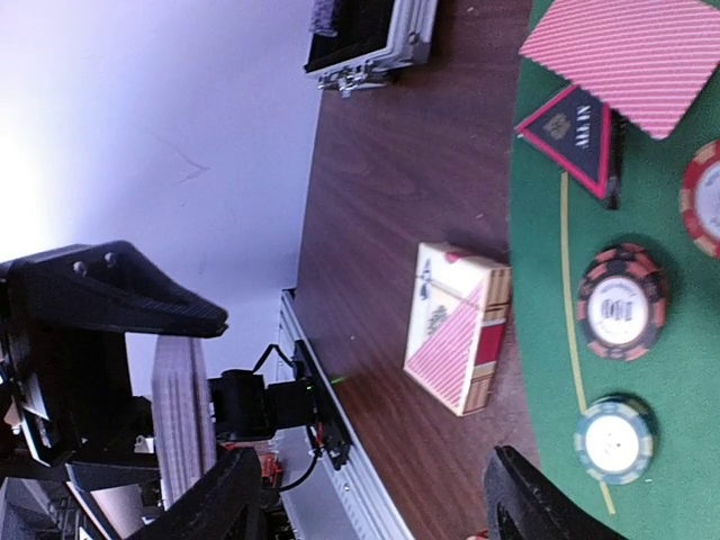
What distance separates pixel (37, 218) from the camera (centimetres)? 41.3
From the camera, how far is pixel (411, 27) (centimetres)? 22.3
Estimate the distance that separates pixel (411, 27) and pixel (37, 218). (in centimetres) 55.4
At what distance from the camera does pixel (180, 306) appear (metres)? 0.132
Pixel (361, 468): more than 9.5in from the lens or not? Yes.
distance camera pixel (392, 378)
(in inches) 12.7
